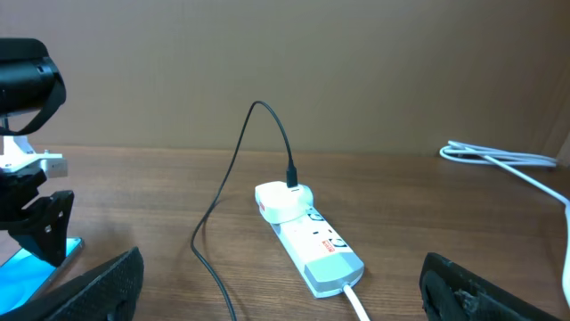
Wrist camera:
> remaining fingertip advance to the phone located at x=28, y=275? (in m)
0.165 metres.
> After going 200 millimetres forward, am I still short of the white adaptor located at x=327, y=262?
No.
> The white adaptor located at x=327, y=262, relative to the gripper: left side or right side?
Right.
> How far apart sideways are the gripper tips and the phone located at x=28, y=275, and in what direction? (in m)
Left: 0.285 metres.
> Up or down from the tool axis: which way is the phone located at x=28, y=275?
Down.
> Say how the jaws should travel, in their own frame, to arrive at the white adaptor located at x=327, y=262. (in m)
Right: 0.048 metres; down: 0.161 metres; forward: 0.169 metres.
